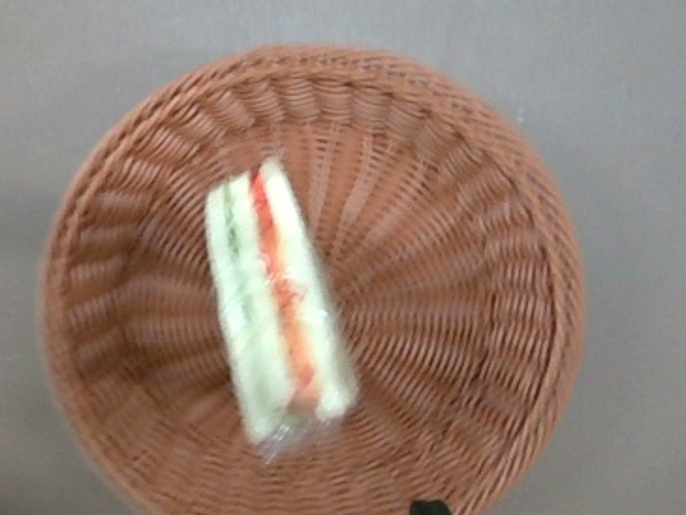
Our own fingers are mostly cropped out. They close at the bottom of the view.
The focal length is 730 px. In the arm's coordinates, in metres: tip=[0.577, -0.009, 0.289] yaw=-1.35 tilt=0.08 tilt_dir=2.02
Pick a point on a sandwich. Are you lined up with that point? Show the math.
Sandwich: at (275, 305)
Spot straight below the gripper: (255, 315)
Error right in the picture ≈ 0.009 m
Error up in the picture ≈ 0.004 m
Picture right, in the arm's axes = (cos(yaw), sin(yaw)) = (cos(-1.35), sin(-1.35)) = (0.219, -0.976)
Picture up, in the arm's axes = (-sin(yaw), cos(yaw)) = (0.976, 0.219)
Move = error right × picture right + error up × picture up = 0.009 × (0.219, -0.976) + 0.004 × (0.976, 0.219) = (0.006, -0.008) m
Goal = tip + move = (0.577, -0.009) + (0.006, -0.008) = (0.583, -0.017) m
Distance to move = √(0.006² + (-0.008)²) = 0.010 m
Lined up (within 0.02 m)? 0.010 < 0.02, so yes
